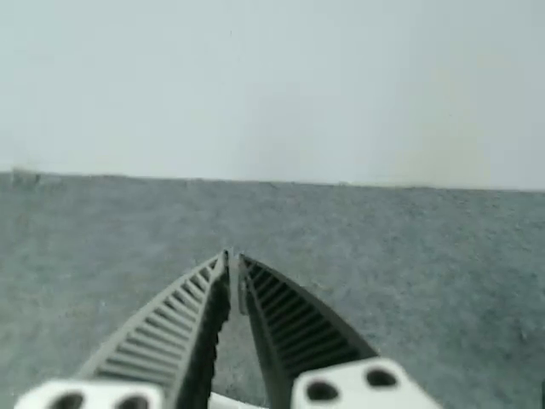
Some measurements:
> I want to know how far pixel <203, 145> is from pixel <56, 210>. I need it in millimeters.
181 millimeters
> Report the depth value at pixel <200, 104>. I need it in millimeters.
About 441 millimeters.
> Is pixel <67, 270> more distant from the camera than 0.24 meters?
yep
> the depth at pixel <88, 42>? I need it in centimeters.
Somewhere near 37.7 centimeters.
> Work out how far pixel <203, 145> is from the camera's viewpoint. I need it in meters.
The depth is 0.487 meters.
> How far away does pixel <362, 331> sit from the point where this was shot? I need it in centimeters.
Close to 36.8 centimeters.
